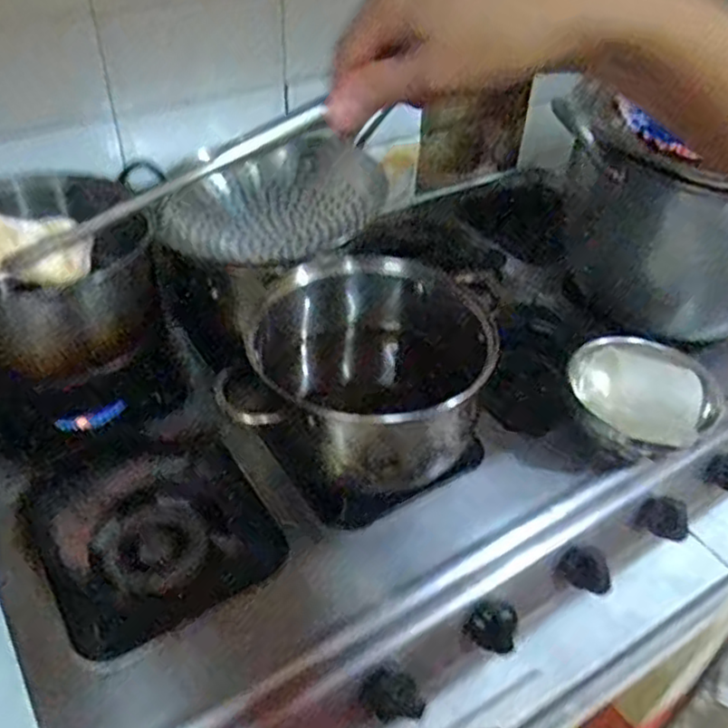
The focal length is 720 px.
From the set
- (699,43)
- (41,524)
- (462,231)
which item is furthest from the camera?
(462,231)

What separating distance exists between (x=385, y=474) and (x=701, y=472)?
0.363 m

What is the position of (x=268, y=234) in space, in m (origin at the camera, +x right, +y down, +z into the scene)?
(-0.106, -0.145, 0.798)

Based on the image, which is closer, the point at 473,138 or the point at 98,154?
the point at 98,154

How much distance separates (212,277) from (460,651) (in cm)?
41.4

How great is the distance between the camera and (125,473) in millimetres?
658

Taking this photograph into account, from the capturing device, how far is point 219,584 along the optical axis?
0.587 metres

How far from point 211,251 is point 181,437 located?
0.214 metres

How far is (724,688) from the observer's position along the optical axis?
138.9 cm

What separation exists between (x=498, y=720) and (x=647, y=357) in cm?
35.5

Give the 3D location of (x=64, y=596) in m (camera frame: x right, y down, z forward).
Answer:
(-0.237, 0.184, 0.566)

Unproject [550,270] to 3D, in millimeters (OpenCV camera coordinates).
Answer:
(238, -119, 910)

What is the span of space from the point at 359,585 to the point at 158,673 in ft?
0.570

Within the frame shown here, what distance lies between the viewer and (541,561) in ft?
2.102

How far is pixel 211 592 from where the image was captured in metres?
0.581

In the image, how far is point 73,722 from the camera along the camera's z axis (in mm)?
497

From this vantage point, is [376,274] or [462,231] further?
[462,231]

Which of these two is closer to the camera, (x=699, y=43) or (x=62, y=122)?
(x=699, y=43)

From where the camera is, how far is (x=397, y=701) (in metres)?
0.552

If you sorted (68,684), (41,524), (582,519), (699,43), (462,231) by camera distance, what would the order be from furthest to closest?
(462,231), (582,519), (41,524), (68,684), (699,43)

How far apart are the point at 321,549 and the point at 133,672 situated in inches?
6.85

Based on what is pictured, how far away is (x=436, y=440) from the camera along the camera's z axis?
57.1 centimetres

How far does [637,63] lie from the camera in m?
0.336
